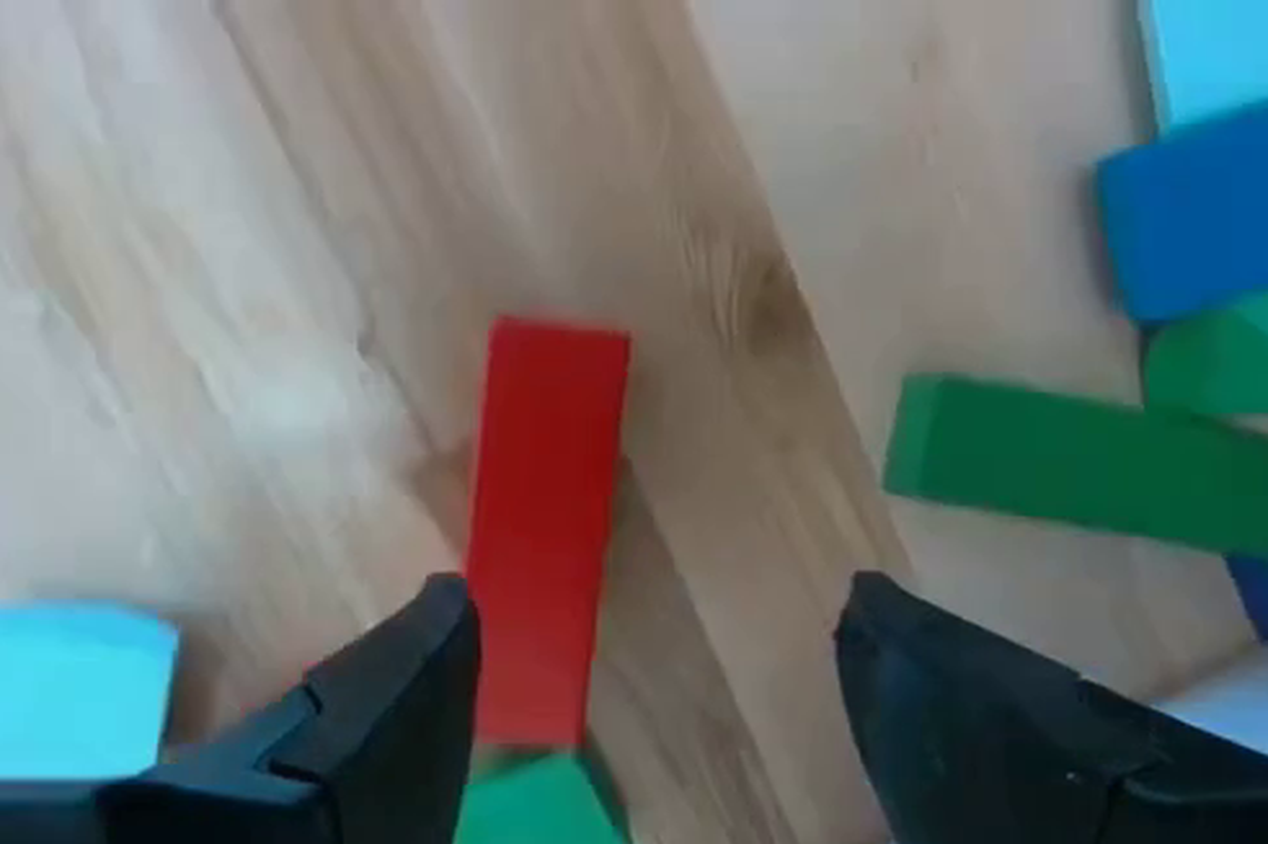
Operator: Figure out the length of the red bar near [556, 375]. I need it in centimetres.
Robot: 7 cm
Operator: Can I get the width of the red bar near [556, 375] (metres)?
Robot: 0.02 m
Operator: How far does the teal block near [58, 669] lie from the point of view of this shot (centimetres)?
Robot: 14 cm
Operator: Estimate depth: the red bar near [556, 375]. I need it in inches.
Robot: 5 in
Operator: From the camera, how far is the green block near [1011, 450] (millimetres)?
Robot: 153 mm
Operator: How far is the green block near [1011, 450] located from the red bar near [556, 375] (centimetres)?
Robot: 9 cm
